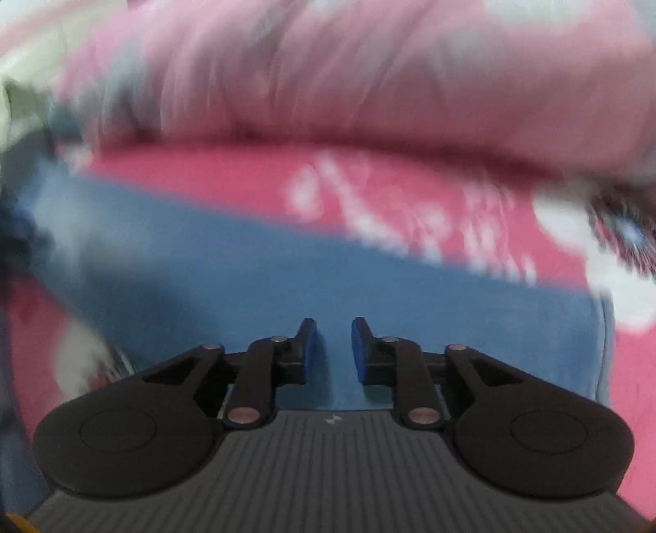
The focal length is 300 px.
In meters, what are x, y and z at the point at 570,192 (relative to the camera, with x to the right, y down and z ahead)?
(0.241, -0.072, 0.234)

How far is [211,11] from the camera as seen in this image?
20.7 centimetres

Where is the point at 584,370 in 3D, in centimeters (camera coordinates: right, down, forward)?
(16.2, 6.9, 13.7)

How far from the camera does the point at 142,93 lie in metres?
0.239

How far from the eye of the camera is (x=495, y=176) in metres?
0.250

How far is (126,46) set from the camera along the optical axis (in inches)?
8.42

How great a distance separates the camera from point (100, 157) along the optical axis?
0.273 meters

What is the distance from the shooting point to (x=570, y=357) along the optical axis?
0.144 m

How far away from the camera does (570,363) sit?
142 millimetres

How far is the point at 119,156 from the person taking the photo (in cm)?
28.1

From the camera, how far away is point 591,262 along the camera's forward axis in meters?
0.185

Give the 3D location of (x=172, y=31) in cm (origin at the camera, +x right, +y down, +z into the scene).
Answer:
(-16.3, -23.8, 21.6)
